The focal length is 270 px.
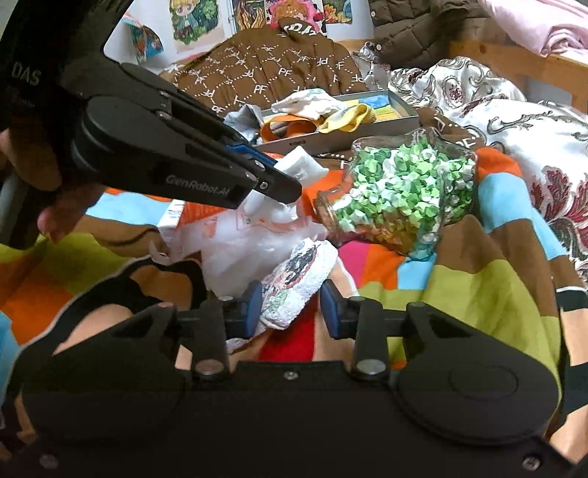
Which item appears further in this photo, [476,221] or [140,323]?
[476,221]

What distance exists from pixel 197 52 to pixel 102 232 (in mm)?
1151

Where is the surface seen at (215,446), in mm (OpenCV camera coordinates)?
(-15, 36, 37)

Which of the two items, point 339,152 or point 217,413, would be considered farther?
point 339,152

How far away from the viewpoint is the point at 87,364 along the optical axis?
48 mm

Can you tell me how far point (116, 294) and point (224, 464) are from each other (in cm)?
22.6

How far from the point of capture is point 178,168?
87 millimetres

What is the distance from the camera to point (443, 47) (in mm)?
505

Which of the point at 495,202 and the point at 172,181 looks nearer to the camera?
the point at 172,181

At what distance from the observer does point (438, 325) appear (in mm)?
81

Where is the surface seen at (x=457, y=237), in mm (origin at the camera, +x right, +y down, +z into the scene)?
(170, -8, 262)

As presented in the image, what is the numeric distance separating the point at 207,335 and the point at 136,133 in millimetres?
67

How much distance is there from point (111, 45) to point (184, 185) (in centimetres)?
154.8

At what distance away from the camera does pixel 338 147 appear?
41.8 cm

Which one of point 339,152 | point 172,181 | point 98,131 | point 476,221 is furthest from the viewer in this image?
point 339,152

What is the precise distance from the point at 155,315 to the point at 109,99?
79 mm

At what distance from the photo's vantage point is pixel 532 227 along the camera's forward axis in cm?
21.1

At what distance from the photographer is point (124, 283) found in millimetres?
216

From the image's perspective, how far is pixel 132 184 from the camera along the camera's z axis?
0.262 feet

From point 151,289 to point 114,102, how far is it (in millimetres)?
187

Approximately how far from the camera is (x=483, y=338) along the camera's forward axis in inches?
2.49

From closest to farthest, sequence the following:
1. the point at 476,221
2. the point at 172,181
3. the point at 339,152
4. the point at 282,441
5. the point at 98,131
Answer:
the point at 282,441 < the point at 98,131 < the point at 172,181 < the point at 476,221 < the point at 339,152

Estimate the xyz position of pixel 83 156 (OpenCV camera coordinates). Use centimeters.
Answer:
(-6.8, -2.8, 6.4)
